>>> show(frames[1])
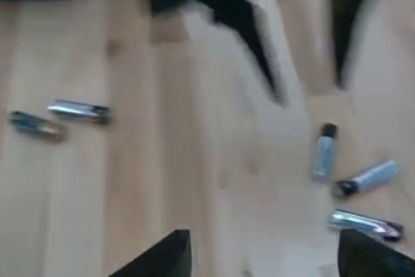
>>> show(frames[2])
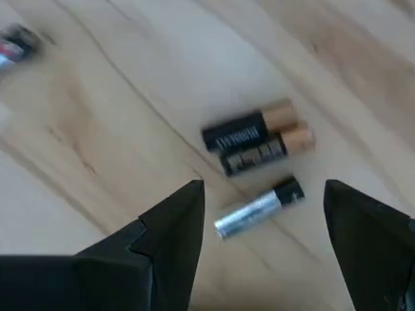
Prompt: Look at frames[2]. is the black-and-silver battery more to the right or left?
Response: right

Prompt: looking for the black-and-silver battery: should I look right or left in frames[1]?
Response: left

